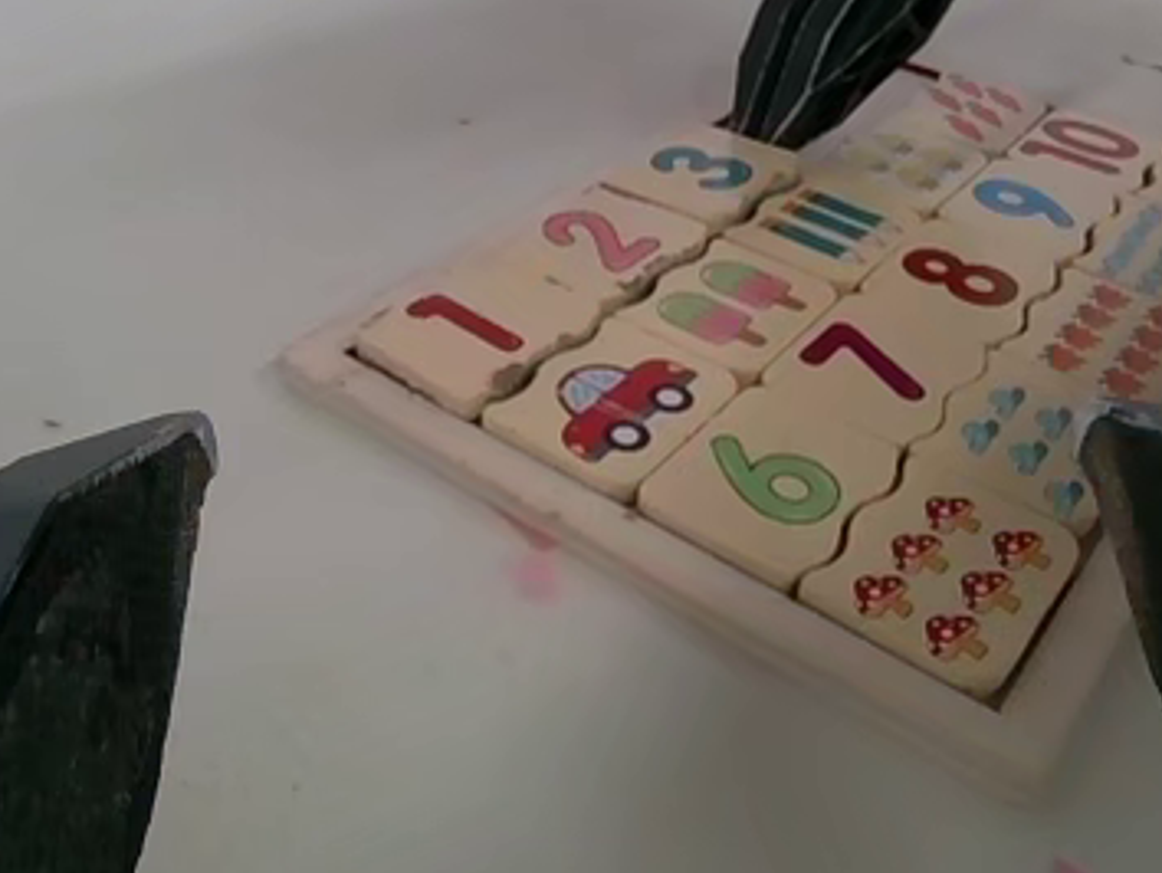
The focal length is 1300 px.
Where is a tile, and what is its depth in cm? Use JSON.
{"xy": [766, 484], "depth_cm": 18.8}
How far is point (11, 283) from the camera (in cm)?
22.5
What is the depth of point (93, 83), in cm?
29.0
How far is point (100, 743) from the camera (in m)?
0.078
